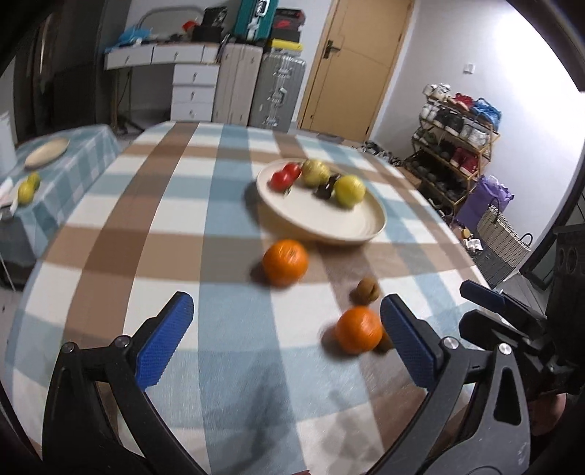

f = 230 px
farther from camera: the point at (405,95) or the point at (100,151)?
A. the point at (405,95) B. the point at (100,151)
A.
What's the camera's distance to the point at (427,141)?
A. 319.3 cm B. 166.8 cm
B.
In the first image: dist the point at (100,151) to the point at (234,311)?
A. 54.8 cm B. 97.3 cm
B.
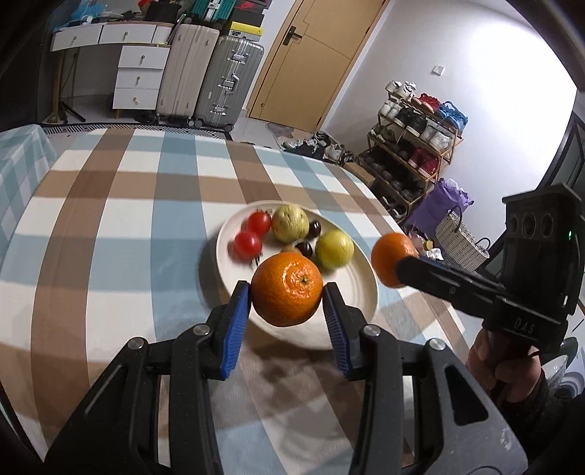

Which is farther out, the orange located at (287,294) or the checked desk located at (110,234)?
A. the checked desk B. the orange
A.
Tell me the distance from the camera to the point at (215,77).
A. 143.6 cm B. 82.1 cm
A.
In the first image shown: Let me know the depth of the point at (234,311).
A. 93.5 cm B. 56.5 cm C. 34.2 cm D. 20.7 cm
D.
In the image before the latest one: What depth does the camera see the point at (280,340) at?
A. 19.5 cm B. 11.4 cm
A.
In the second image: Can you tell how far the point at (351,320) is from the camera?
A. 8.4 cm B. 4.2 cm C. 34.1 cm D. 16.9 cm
A.
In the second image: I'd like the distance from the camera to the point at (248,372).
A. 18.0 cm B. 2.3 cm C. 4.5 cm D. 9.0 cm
A.
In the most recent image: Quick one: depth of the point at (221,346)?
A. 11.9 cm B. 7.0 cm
B.
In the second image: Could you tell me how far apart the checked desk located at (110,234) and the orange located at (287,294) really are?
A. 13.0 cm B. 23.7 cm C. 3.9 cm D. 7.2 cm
B.
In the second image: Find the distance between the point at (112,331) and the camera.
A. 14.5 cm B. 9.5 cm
A.
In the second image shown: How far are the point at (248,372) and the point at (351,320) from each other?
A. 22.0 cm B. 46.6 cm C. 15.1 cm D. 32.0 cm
C.
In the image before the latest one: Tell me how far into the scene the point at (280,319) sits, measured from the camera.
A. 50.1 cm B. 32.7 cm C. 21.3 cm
C.
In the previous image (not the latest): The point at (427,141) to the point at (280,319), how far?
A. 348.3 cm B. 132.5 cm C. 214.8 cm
C.
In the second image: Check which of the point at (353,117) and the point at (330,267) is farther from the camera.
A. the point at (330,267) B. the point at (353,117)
B.
